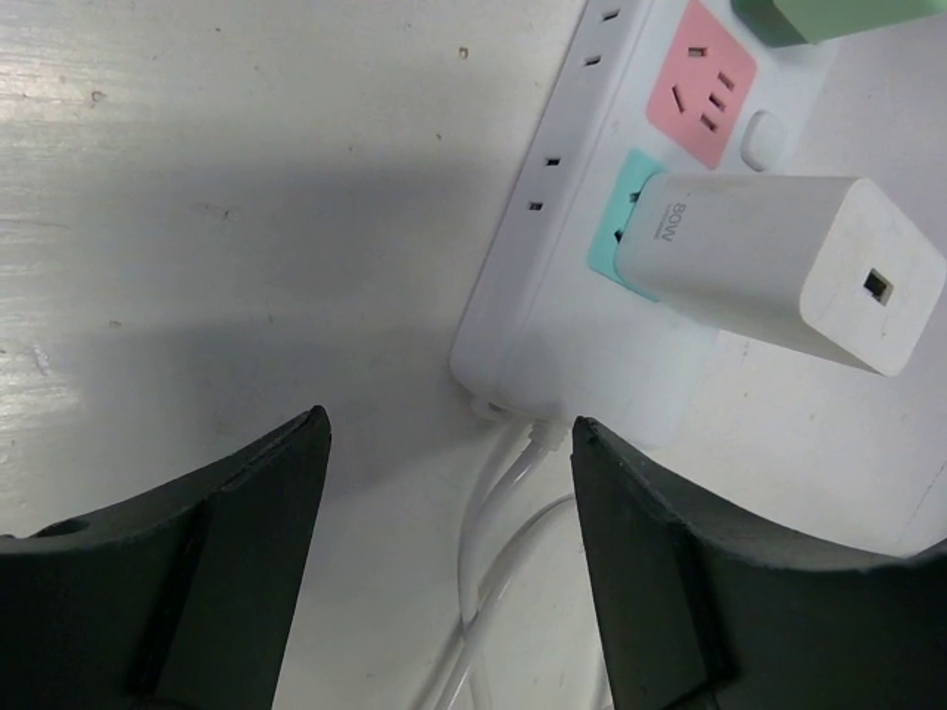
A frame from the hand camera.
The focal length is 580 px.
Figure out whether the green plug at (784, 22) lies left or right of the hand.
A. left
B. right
B.

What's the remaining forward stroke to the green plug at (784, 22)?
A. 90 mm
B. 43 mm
A.

